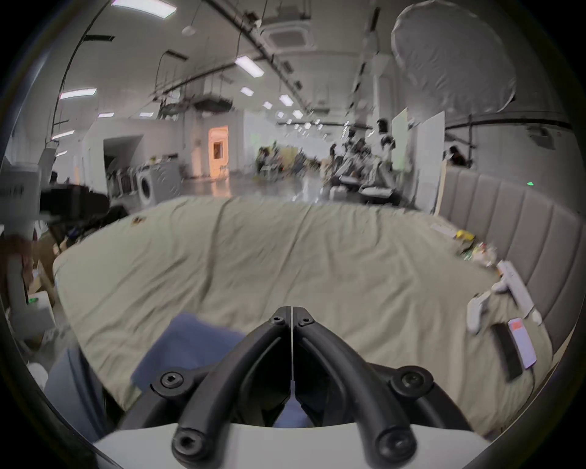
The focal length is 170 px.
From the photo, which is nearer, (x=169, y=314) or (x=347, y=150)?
(x=169, y=314)

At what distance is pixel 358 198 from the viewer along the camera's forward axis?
3.252 metres

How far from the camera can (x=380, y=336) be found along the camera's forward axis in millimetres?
234

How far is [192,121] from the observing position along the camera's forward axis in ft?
18.284

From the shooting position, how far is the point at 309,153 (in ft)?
21.136

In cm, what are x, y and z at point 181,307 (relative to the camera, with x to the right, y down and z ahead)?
(-21.6, 14.0, 27.0)

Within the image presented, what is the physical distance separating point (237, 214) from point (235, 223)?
13.0cm

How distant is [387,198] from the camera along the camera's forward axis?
2.459 meters

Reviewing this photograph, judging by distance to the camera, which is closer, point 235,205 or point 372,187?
point 235,205

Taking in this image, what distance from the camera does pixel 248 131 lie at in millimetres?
6253

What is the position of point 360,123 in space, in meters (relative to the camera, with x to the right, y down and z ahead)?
(2.723, -4.507, 5.773)

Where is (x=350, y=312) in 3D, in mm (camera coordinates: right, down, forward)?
(106, 143, 289)

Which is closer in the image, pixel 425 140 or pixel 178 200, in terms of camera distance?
pixel 178 200

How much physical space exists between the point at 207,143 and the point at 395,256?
8124 mm

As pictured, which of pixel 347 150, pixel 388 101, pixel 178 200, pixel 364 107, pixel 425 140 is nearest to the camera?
pixel 178 200

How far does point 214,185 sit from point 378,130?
4.718m

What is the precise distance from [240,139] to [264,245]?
7.257 metres

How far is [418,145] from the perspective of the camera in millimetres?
2541

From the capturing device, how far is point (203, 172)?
6650 mm

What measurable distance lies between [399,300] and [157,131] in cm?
852.7

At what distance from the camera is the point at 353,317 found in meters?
0.277

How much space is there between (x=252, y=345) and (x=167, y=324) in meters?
0.283

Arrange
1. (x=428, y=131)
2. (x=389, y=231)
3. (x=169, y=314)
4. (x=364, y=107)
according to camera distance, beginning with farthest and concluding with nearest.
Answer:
(x=364, y=107) > (x=428, y=131) > (x=389, y=231) > (x=169, y=314)
